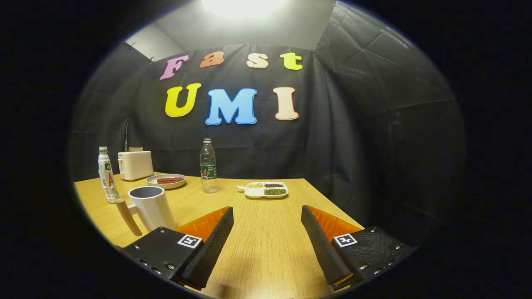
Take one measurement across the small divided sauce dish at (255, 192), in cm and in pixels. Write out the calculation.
True size ≈ 15.1 cm
Edge pixels: (243, 189), (288, 189)
Size in pixels = 288 - 243 = 45 px
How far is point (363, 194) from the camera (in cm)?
60.3
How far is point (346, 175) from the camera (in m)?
0.71
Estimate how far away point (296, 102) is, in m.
0.84
